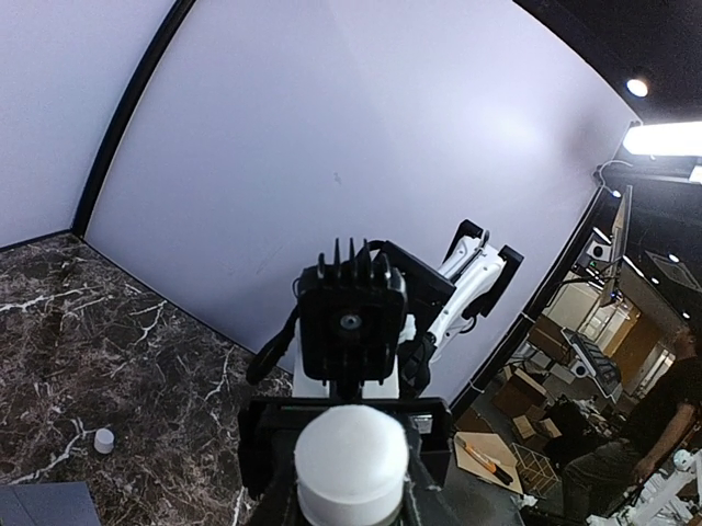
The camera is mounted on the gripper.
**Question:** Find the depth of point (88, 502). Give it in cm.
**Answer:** 28.4 cm

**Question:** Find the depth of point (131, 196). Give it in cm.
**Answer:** 76.6 cm

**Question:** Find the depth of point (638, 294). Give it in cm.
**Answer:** 427.2 cm

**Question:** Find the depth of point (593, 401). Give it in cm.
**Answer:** 342.9 cm

